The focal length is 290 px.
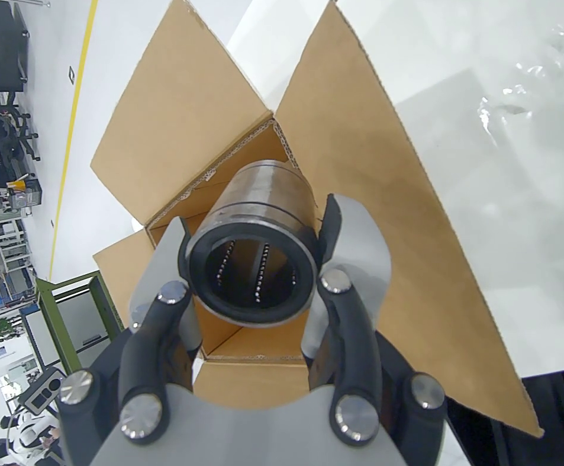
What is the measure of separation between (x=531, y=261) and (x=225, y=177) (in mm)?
356

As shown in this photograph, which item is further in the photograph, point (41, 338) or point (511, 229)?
point (41, 338)

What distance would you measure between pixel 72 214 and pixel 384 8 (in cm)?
341.4

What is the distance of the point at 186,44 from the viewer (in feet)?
0.737

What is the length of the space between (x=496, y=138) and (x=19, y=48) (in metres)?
4.085

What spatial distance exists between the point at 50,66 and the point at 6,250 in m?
3.085

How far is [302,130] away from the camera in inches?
8.27

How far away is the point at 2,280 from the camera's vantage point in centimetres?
383.0

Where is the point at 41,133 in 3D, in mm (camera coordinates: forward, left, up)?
(2803, 2676, 1103)

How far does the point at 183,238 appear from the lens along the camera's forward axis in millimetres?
105

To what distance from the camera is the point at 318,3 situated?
335 mm

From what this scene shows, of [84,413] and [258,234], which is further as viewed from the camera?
[258,234]

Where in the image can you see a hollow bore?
(260,246)

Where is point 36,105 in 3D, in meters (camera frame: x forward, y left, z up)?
(2.713, 2.675, 1.393)

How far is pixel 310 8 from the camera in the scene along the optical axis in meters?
0.343

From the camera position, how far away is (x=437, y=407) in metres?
0.068

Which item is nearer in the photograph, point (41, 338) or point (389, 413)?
point (389, 413)

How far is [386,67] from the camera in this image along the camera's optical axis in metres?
0.318
